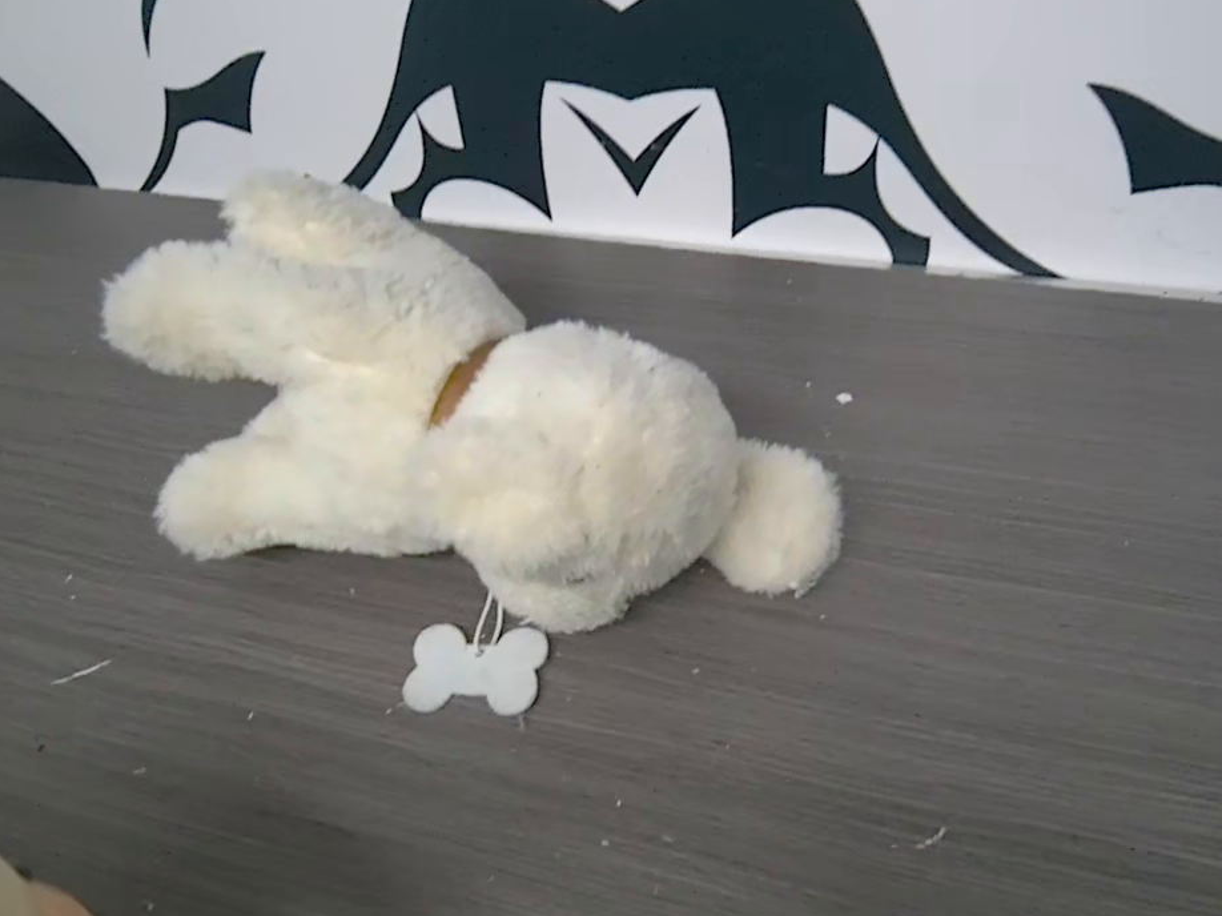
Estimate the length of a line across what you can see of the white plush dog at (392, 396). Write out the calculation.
Real span ~ 28.0 cm
Endpoints: (107, 337), (837, 489)
Apparent span = sqrt((837 - 107)**2 + (489 - 337)**2) = 746 px
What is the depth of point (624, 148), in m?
0.550
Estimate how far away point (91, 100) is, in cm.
64.3
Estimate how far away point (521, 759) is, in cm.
32.8
